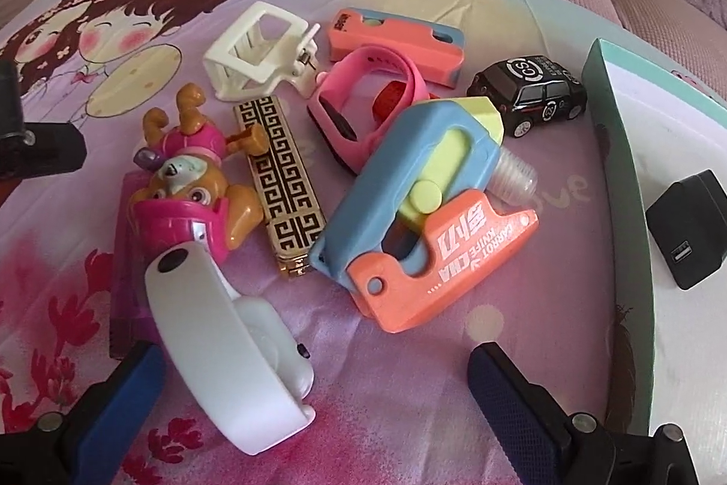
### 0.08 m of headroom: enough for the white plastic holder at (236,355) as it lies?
Yes

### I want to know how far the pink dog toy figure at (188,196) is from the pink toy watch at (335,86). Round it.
About 0.09 m

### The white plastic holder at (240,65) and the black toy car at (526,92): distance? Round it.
About 0.13 m

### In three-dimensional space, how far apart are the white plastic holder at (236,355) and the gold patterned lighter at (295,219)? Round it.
About 0.06 m

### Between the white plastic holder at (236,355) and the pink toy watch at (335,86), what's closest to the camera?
The white plastic holder

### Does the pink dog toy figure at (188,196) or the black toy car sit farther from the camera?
The black toy car

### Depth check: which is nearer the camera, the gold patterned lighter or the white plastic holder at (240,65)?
The gold patterned lighter

